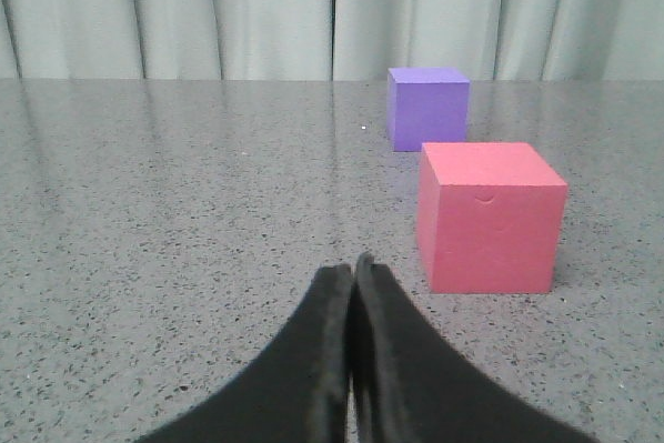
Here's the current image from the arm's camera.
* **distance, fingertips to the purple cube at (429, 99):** 13.8 inches
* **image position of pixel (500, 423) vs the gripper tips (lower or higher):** lower
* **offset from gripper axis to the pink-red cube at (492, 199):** right by 2.7 inches, down by 1.1 inches
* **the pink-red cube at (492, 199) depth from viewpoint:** 10.1 inches
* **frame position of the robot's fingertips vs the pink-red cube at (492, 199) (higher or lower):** lower
